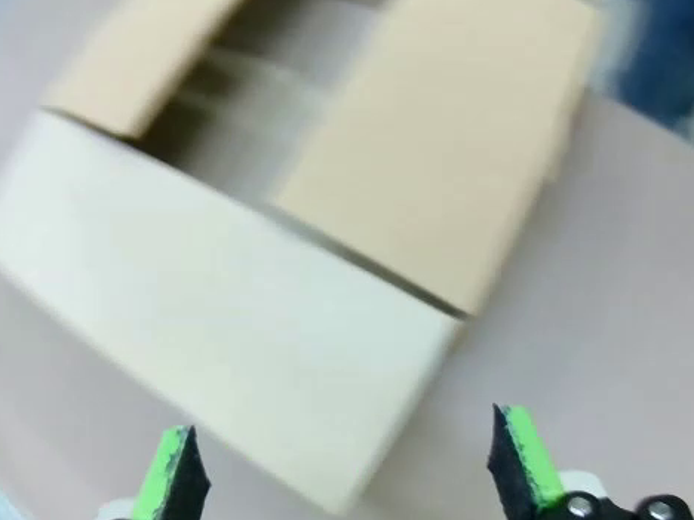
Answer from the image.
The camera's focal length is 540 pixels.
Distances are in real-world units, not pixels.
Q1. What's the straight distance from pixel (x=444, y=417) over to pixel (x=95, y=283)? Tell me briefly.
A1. The straight-line distance between pixel (x=444, y=417) and pixel (x=95, y=283) is 10.0in.

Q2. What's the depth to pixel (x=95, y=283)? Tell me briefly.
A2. The estimated depth of pixel (x=95, y=283) from the camera is 12.7in.

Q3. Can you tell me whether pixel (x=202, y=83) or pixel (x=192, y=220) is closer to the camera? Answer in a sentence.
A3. In the comparison between pixel (x=202, y=83) and pixel (x=192, y=220), the closer to the camera is pixel (x=192, y=220).

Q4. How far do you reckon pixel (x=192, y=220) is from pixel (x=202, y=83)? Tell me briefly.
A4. Taking depth into account, pixel (x=192, y=220) and pixel (x=202, y=83) are 8.7in apart.

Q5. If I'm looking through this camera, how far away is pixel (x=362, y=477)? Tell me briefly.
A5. The range from the camera to pixel (x=362, y=477) is 10.3in.

